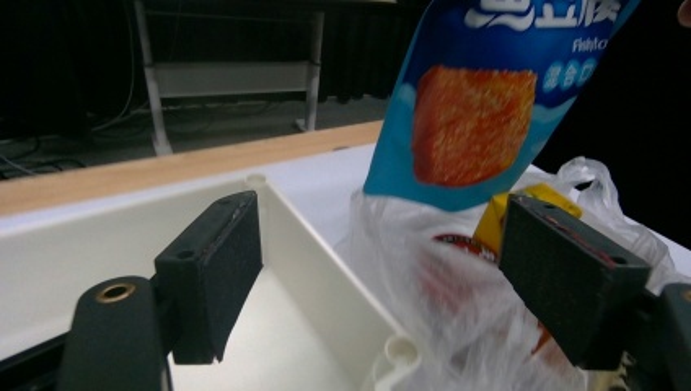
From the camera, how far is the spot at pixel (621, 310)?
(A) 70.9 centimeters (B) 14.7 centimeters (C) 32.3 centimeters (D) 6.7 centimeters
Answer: D
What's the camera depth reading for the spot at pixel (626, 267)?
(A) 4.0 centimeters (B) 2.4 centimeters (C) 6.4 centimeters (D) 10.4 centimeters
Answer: C
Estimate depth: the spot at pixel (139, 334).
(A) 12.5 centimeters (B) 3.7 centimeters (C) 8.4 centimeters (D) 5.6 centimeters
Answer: D
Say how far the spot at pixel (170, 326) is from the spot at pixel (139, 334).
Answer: 1.3 centimeters.
